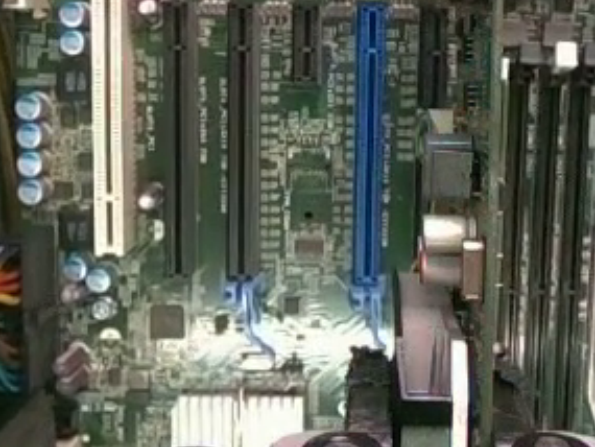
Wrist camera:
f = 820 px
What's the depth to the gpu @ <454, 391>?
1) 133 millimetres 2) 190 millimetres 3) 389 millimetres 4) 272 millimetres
1) 133 millimetres
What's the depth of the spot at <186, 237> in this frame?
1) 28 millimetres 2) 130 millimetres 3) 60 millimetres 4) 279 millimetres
4) 279 millimetres
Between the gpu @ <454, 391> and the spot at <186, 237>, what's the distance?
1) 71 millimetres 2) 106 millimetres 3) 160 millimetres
3) 160 millimetres
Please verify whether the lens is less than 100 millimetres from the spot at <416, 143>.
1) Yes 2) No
2) No
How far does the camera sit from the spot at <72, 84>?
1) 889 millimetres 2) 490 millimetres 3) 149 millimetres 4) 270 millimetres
4) 270 millimetres
